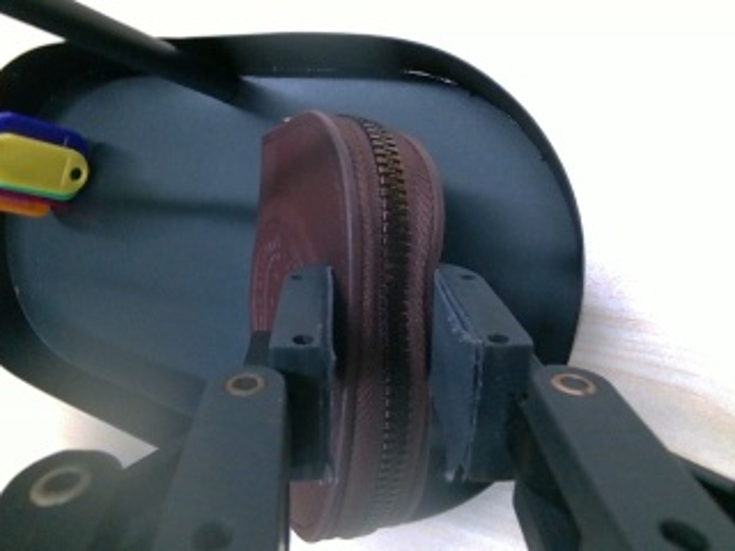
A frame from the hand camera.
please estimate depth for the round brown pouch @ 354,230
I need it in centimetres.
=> The camera is 10.5 centimetres from the round brown pouch @ 354,230.
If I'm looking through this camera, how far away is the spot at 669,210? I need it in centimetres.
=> Close to 14.5 centimetres.
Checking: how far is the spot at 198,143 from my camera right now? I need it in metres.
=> It's about 0.209 metres away.
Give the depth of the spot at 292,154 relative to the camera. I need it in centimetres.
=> Approximately 13.1 centimetres.
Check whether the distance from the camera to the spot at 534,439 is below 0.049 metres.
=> no
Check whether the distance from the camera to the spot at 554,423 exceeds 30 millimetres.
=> yes
